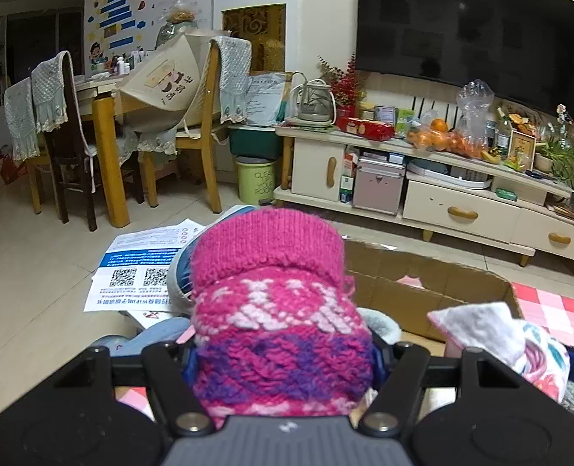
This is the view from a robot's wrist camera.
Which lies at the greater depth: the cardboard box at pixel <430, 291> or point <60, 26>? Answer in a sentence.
Comparing point <60, 26> and the cardboard box at pixel <430, 291>, the more distant object is point <60, 26>.
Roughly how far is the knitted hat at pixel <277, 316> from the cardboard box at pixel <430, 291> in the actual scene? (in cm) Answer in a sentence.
The direct distance between the knitted hat at pixel <277, 316> and the cardboard box at pixel <430, 291> works out to 24.9 centimetres.
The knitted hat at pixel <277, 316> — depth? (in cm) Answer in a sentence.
The distance between the lens and the knitted hat at pixel <277, 316> is 9.3 centimetres.
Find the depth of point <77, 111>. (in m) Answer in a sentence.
Along the camera's viewing axis, point <77, 111> is 1.070 metres out.
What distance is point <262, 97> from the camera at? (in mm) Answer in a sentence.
The camera is separated from point <262, 97> by 1543 millimetres.
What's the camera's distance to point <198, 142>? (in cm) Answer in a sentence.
Point <198, 142> appears at a camera distance of 139.9 centimetres.
